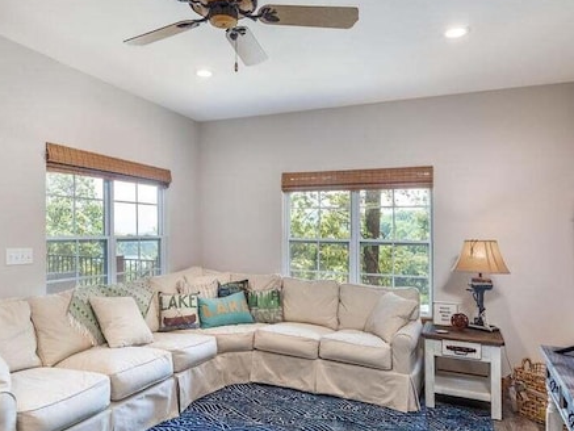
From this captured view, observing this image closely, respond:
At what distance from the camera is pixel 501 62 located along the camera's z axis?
3.52 meters

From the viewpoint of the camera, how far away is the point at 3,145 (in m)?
3.00

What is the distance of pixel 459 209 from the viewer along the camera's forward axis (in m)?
4.35

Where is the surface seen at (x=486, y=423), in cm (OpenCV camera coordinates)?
(142, 149, 348)

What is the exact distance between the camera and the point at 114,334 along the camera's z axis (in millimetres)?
3323

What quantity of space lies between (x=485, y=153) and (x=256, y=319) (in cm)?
260

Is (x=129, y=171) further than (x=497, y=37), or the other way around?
(x=129, y=171)

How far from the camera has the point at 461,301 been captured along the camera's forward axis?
14.2 feet

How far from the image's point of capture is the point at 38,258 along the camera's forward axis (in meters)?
3.27

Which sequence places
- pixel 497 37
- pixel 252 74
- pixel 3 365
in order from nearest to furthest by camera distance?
pixel 3 365, pixel 497 37, pixel 252 74

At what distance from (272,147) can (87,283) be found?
2.37m

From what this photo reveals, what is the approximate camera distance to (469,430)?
11.0 feet

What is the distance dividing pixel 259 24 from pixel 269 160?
2.37 m

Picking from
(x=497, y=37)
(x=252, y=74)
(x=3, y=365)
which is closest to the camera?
(x=3, y=365)

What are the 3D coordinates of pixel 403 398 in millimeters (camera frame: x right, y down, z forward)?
(875, 1381, 3621)

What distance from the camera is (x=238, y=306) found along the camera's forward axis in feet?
14.3

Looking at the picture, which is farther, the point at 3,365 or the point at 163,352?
the point at 163,352

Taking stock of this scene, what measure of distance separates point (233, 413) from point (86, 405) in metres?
1.24

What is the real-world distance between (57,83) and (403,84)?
9.35 ft

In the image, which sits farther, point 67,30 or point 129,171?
point 129,171

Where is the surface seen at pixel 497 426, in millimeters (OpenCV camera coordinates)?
(1489, 1498, 3464)

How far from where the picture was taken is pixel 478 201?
429 centimetres

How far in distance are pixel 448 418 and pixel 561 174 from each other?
2.22m
